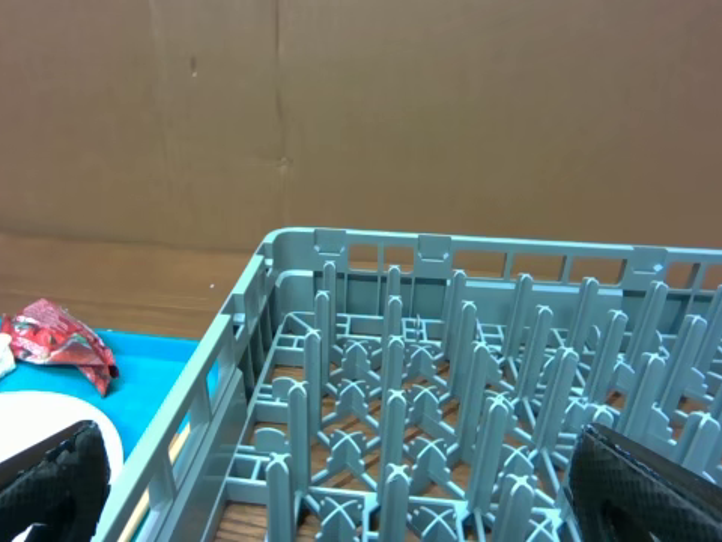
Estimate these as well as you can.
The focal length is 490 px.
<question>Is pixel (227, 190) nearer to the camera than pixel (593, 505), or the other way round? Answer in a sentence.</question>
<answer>Comparing pixel (593, 505) and pixel (227, 190), the smaller distance from the camera belongs to pixel (593, 505).</answer>
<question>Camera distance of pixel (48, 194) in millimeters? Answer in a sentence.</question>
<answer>Pixel (48, 194) appears at a camera distance of 642 millimeters.</answer>
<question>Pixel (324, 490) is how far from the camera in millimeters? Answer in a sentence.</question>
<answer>Relative to the camera, pixel (324, 490) sits at a depth of 286 millimeters.</answer>
